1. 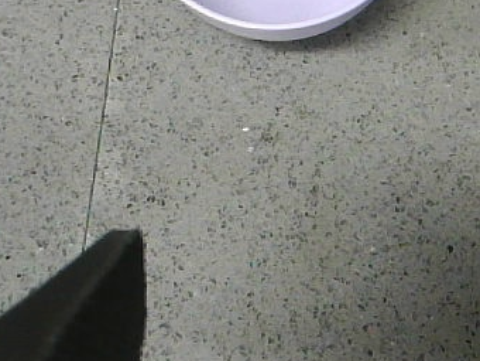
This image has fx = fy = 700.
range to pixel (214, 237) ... 34.4 cm
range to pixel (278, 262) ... 33.7 cm
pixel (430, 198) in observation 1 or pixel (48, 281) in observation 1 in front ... pixel (48, 281) in observation 1
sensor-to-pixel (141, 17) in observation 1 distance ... 37.4 cm
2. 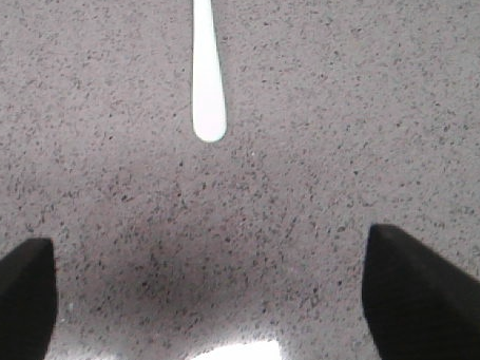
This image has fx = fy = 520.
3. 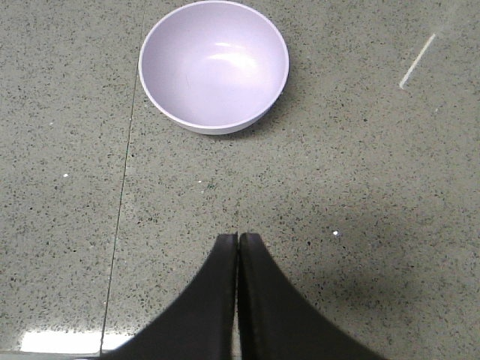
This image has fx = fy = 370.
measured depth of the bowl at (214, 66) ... 38.2 cm
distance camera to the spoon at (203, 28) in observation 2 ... 33.8 cm
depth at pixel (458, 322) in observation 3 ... 31.4 cm
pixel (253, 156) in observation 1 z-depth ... 35.0 cm
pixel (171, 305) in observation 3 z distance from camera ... 7.7 cm
